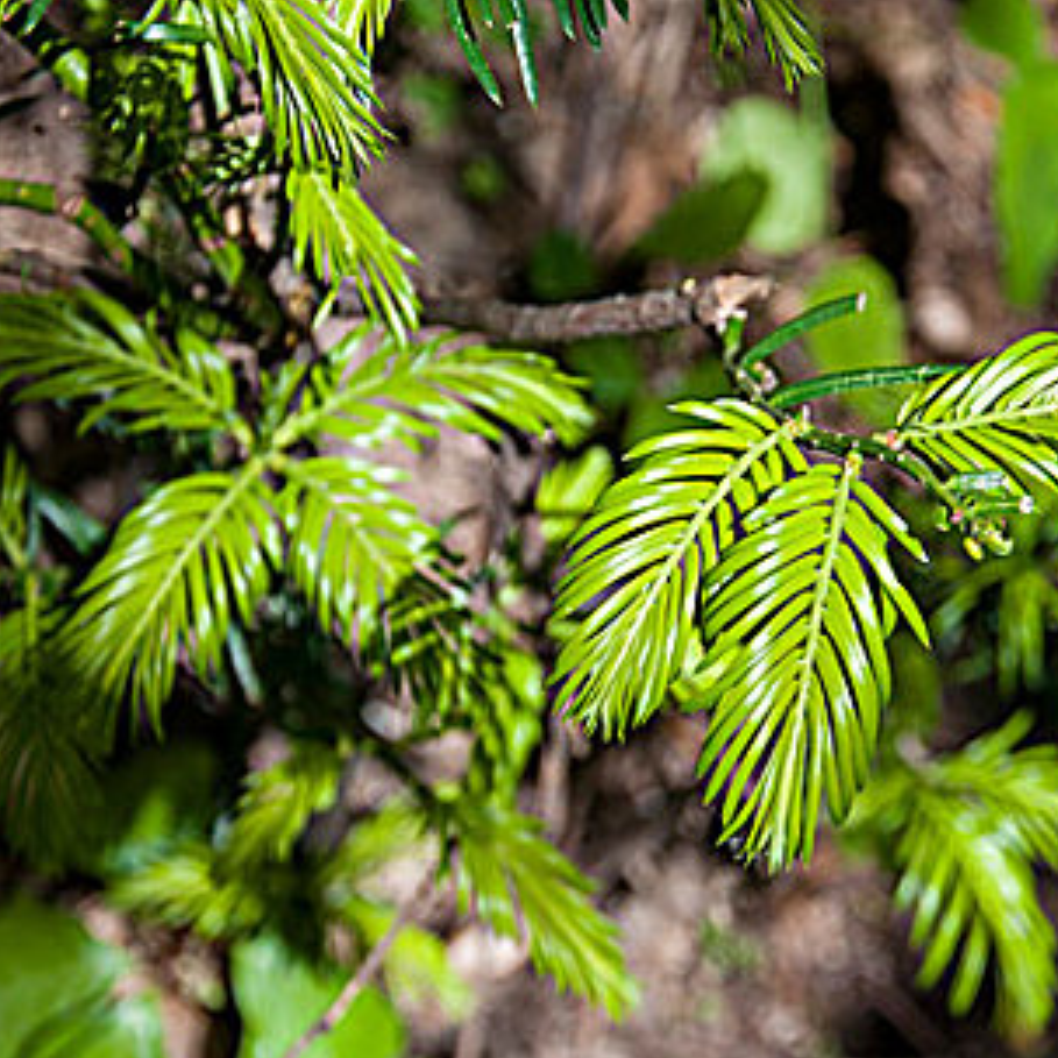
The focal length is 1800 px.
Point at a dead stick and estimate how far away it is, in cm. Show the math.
Position in the image: (605, 312)
Edge pixels: (427, 319), (769, 295)
Apparent span = sqrt((769 - 427)^2 + (319 - 295)^2) = 343 px
Actual span ≈ 5.3 cm
Distance from the camera = focal length * actual span / apparent span = 1800 * 5.3 / 343 = 27.8 cm
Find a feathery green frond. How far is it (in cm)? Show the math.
Position in the image: (801, 658)
Edge pixels: (769, 867), (836, 466)
Apparent span = sqrt((836 - 769)^2 + (867 - 466)^2) = 407 px
Actual span ≈ 5.2 cm
Distance from the camera = focal length * actual span / apparent span = 1800 * 5.2 / 407 = 23.0 cm
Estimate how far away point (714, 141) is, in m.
0.501
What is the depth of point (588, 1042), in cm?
51.2
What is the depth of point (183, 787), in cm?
37.3
